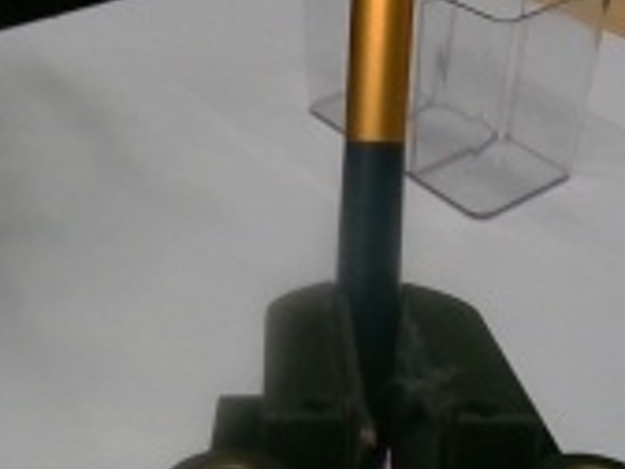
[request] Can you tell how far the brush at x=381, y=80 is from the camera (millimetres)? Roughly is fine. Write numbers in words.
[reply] eighty-one millimetres
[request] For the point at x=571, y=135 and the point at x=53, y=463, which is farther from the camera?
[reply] the point at x=571, y=135
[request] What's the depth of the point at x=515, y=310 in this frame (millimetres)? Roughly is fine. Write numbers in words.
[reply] two hundred ninety-six millimetres
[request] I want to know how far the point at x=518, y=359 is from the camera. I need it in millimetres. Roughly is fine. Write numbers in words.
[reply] two hundred seventy-six millimetres
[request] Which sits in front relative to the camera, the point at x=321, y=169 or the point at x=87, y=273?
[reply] the point at x=87, y=273
